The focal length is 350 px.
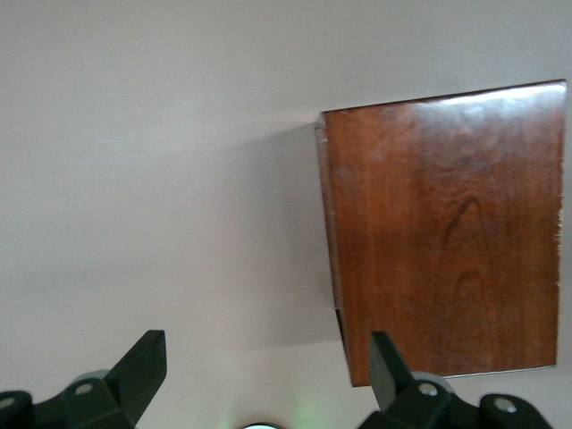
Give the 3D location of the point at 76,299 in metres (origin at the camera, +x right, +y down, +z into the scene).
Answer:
(-0.412, 0.158, 0.666)

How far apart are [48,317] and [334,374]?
57.4cm

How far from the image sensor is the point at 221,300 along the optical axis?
0.656m

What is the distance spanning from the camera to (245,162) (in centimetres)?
59.9

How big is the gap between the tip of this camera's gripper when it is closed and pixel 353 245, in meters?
0.258

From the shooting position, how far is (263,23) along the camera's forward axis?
551 millimetres

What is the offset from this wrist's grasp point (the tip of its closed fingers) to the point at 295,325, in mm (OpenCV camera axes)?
(23, 143, 497)

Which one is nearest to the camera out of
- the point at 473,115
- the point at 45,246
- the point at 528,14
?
the point at 473,115

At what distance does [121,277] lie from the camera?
653 millimetres

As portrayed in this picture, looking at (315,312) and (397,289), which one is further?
(315,312)

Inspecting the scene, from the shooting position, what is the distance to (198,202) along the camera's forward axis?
61.7 cm

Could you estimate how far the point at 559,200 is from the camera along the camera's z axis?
15.17 inches

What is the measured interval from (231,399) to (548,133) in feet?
2.274

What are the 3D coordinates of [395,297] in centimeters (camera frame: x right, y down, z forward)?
(12.9, 9.5, 41.7)

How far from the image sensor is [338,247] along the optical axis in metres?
0.407

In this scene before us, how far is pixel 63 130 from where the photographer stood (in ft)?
1.963

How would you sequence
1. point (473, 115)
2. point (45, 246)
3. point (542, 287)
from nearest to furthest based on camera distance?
point (473, 115) < point (542, 287) < point (45, 246)

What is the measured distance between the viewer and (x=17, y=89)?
23.08 inches

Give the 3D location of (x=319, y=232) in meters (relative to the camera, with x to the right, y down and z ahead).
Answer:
(0.055, 0.026, 0.620)

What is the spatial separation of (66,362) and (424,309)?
69.9 centimetres

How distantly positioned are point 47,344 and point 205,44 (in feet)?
2.139

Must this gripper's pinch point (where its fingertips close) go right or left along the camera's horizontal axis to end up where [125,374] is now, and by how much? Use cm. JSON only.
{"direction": "left", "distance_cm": 4.6}

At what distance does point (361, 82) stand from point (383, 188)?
0.843 ft

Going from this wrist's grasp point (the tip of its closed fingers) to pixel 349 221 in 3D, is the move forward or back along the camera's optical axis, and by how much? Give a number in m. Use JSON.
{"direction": "forward", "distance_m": 0.235}

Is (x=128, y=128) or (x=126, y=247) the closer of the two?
(x=128, y=128)

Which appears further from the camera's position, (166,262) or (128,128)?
(166,262)

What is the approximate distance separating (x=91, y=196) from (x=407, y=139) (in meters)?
0.545
